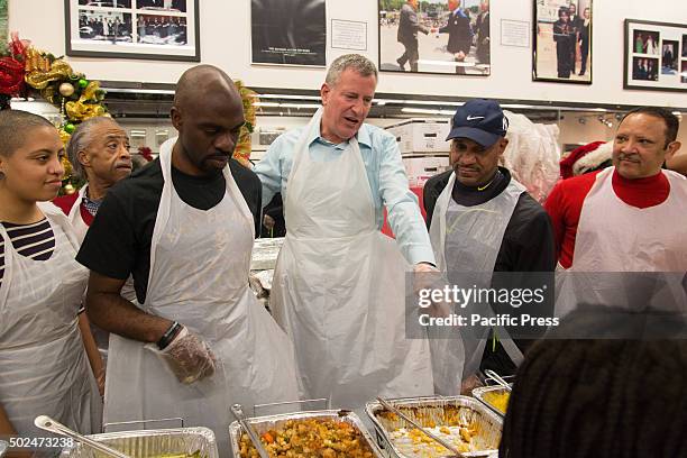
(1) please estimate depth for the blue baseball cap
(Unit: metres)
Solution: 2.77
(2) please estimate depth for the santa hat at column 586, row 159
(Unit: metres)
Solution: 3.43
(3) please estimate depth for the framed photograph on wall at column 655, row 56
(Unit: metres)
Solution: 4.85
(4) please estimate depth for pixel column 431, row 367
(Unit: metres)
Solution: 2.56
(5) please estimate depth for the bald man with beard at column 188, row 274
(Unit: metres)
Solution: 2.20
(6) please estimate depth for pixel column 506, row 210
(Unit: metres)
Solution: 2.64
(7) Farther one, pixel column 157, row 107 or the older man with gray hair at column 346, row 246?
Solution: pixel column 157, row 107
